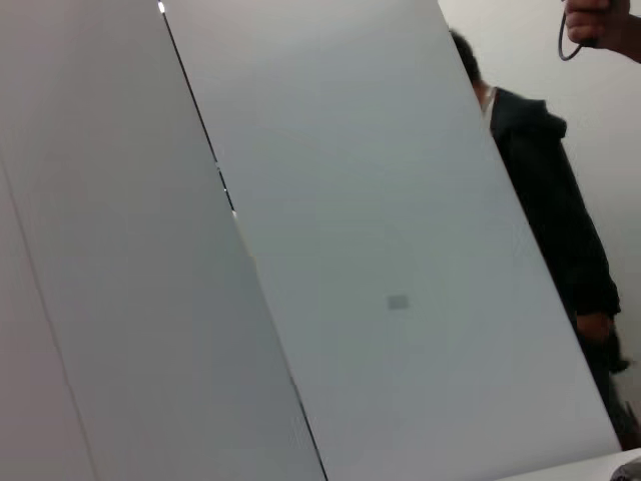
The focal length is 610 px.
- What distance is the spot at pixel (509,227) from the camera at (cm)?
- 83.1 centimetres.
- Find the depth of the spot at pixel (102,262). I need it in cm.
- 67.9 centimetres.
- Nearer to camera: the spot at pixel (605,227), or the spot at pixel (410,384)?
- The spot at pixel (410,384).
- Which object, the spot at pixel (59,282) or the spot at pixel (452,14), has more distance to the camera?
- The spot at pixel (452,14).
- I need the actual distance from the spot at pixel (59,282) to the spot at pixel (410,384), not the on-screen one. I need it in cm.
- 50.1 centimetres.
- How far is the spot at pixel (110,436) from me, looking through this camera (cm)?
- 59.3 centimetres.
